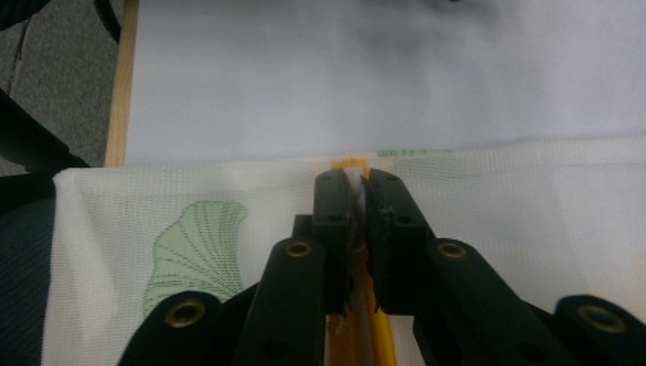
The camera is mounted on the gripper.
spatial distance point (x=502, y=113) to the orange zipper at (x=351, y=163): 6.9 centimeters
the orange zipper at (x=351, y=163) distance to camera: 10.5 centimeters
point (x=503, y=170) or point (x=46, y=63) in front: point (x=503, y=170)
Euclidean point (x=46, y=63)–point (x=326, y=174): 124.3 centimeters
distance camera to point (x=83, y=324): 10.4 centimeters
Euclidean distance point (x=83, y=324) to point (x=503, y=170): 15.2 centimeters
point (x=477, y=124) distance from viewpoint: 12.8 centimeters
